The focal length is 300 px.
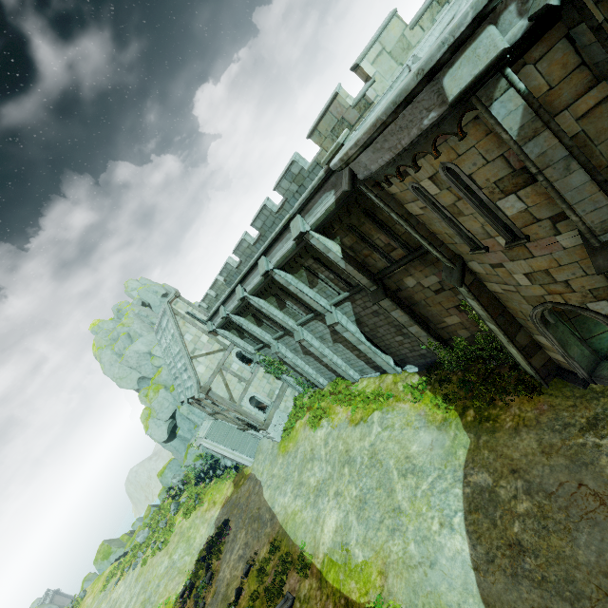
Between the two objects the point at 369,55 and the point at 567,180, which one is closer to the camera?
the point at 567,180

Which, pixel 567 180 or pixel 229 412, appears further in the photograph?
pixel 229 412

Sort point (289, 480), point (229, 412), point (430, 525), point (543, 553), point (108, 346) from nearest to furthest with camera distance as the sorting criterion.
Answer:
point (543, 553)
point (430, 525)
point (289, 480)
point (229, 412)
point (108, 346)

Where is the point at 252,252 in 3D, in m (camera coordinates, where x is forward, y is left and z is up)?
(21.28, 3.62, 3.62)

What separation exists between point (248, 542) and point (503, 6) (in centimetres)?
2589

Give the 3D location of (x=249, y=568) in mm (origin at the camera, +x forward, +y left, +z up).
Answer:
(17766, 3192, -15462)

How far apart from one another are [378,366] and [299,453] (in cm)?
854

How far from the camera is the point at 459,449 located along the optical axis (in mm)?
11773

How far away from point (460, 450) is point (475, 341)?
4595mm

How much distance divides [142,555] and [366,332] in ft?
115

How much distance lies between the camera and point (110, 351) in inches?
1446

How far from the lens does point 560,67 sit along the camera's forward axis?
4520mm

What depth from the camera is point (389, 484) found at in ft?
42.4

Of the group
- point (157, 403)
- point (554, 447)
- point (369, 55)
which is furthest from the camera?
point (157, 403)

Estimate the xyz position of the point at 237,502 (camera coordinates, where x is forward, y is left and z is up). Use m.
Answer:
(24.17, 5.25, -15.75)

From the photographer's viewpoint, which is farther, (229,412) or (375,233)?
(229,412)

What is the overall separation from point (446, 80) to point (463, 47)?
16.3 inches

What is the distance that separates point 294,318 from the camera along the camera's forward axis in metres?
18.9

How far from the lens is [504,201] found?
6.30 m

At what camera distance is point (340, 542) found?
1318 centimetres

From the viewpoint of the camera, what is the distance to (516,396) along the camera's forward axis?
10992 millimetres

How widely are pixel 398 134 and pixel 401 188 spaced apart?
191cm

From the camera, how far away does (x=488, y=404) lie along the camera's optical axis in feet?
38.7
